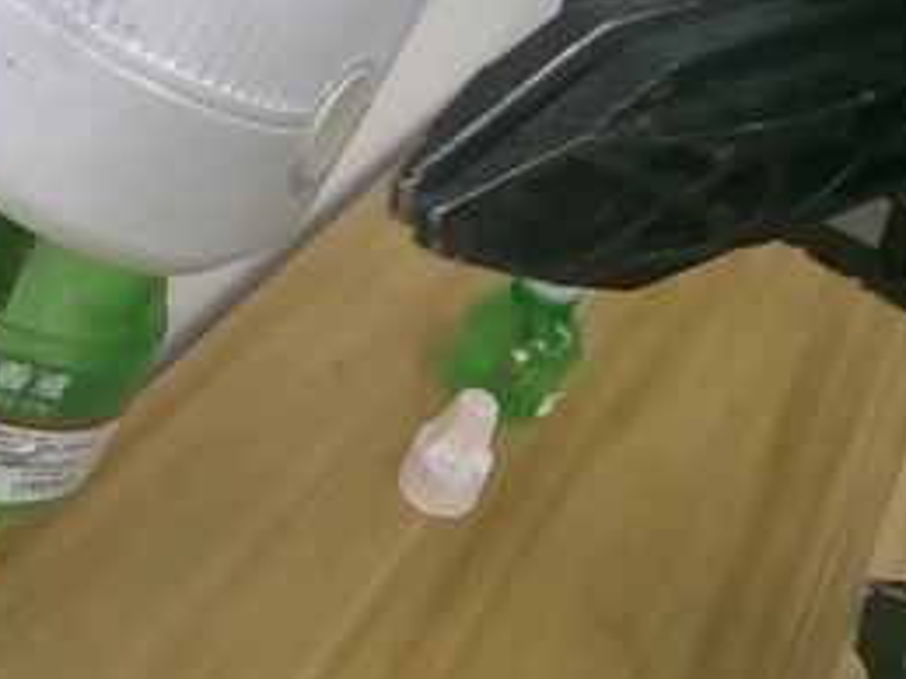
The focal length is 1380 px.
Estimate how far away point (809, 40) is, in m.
0.14
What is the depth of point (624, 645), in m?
0.42
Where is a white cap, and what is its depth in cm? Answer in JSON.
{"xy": [446, 467], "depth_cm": 43.6}
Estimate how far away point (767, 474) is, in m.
0.50
